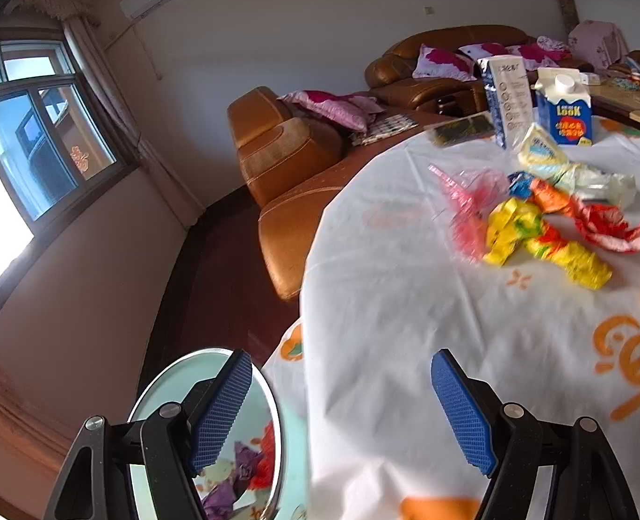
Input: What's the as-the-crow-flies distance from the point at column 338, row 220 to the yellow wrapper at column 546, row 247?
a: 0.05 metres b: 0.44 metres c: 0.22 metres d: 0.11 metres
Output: c
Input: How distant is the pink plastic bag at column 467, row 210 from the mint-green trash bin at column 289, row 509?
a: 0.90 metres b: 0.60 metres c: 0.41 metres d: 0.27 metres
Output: d
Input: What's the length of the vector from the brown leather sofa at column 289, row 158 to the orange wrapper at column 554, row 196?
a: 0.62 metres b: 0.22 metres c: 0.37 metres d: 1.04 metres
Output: d
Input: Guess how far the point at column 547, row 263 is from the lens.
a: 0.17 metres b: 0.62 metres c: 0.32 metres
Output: a
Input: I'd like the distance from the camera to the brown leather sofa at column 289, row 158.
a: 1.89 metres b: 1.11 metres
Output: b
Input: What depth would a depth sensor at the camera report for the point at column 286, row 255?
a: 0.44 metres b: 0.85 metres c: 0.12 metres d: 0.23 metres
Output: b
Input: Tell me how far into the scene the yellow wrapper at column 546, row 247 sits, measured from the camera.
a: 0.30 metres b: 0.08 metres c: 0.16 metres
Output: c
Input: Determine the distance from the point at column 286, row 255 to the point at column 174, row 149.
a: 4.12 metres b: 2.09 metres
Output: b
